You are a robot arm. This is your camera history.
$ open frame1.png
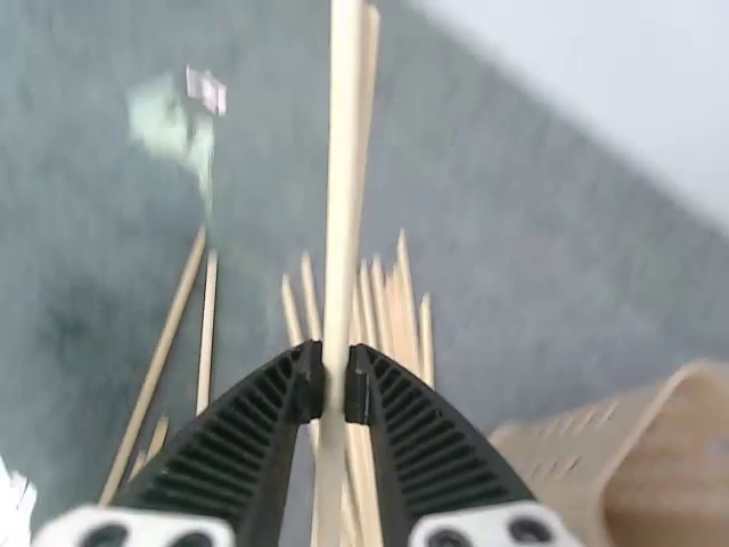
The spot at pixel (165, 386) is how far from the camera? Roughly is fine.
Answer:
30 centimetres.
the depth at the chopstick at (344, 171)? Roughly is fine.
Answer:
12 centimetres.
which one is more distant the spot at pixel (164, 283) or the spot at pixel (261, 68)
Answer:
The spot at pixel (261, 68).
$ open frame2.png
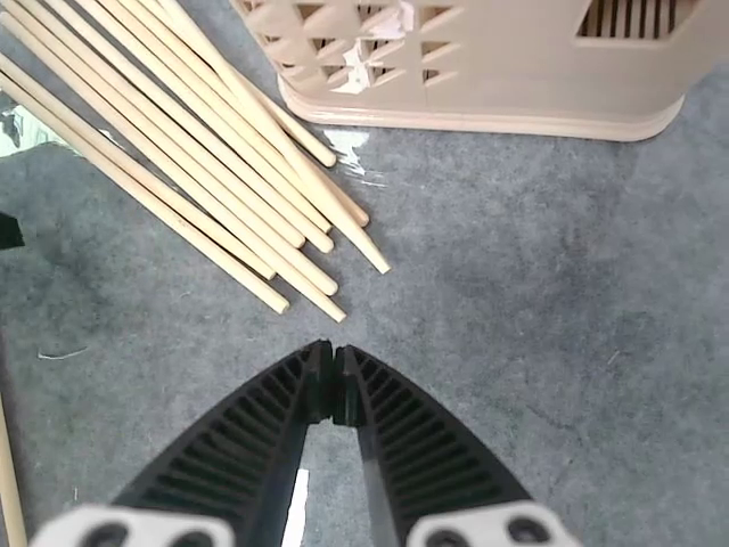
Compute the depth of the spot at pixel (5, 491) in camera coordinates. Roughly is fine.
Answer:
20 centimetres.
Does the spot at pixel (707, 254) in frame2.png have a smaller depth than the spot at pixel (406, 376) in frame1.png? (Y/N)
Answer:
N.
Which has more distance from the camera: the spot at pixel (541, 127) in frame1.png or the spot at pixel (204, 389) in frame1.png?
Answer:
The spot at pixel (541, 127) in frame1.png.
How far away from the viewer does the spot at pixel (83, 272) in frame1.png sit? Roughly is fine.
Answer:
31 centimetres.
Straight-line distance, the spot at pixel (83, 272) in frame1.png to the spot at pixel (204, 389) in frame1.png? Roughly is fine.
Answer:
10 centimetres.
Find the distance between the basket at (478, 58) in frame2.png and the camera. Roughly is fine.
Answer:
15 centimetres.
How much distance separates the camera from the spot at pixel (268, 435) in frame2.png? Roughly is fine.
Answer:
10 centimetres.
